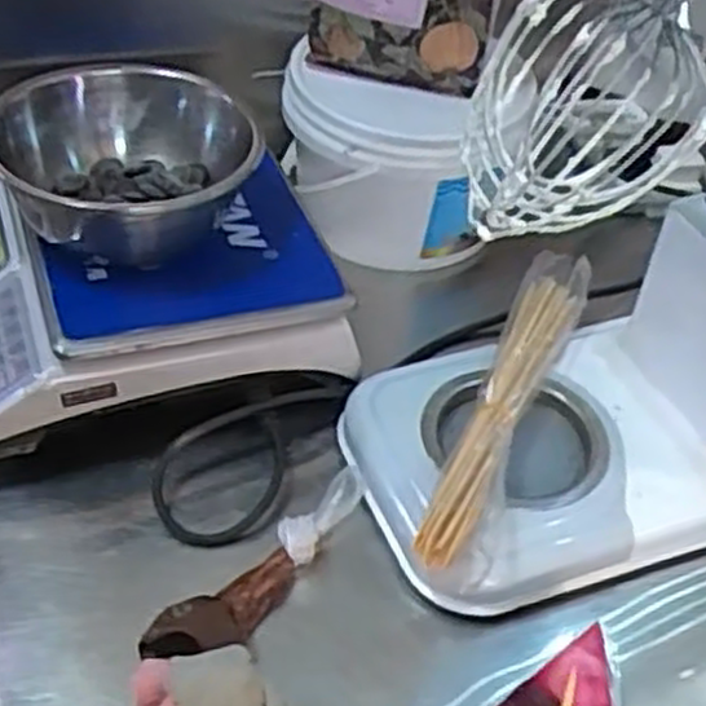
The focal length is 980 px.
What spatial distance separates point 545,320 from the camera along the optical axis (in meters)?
0.79

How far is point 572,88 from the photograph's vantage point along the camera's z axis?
2.107 feet

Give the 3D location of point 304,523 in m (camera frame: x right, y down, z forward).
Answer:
(-0.034, 0.120, 0.688)

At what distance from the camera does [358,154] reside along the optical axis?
34.15 inches

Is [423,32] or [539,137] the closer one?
[539,137]

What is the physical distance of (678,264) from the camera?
75.4 cm

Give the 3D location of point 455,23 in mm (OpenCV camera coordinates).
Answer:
(86, -277, 841)

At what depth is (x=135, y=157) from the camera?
83.3 centimetres

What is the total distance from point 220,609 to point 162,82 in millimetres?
429

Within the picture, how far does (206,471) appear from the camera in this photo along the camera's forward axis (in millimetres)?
778

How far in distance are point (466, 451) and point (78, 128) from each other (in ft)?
1.33

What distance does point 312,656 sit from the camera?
673 millimetres

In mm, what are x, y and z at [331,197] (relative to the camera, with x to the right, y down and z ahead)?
(-20, -142, 903)

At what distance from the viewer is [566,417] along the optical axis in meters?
0.77

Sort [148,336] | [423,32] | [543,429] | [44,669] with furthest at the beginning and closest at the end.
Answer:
[423,32]
[543,429]
[148,336]
[44,669]

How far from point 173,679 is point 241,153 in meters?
0.42

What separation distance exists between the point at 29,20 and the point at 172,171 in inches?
17.36

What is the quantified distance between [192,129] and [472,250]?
299mm

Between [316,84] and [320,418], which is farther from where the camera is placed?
[316,84]

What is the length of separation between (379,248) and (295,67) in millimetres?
184

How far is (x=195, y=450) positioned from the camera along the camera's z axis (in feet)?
2.50

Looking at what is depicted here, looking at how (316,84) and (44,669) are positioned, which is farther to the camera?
(316,84)

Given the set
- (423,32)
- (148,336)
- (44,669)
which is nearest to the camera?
(44,669)
